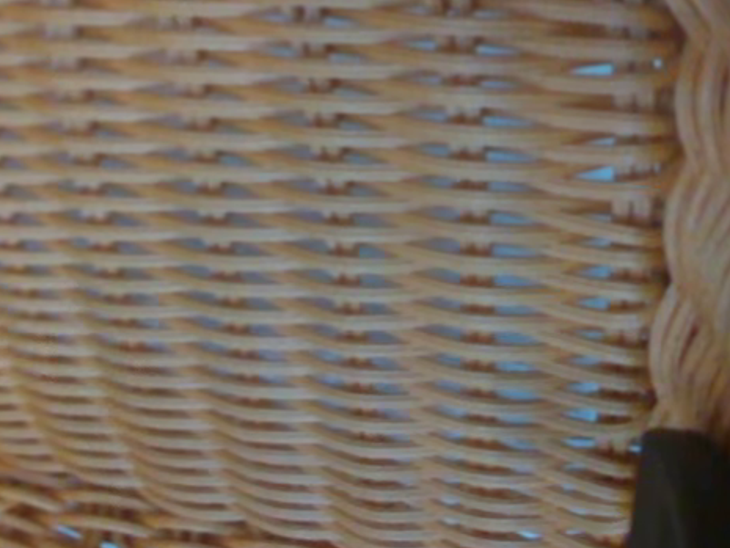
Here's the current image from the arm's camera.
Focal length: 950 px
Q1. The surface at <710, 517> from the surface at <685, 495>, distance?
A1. 0.5 cm.

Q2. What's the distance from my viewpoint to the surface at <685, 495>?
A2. 10.7 cm.

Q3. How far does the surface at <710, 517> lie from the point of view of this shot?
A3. 10.2 cm.

